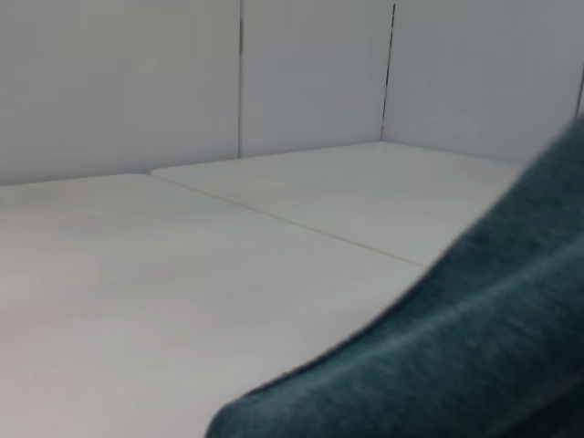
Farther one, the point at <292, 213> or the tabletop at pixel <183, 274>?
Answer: point at <292, 213>
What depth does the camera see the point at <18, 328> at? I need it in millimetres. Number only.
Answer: 333
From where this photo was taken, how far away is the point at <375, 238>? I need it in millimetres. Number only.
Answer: 543
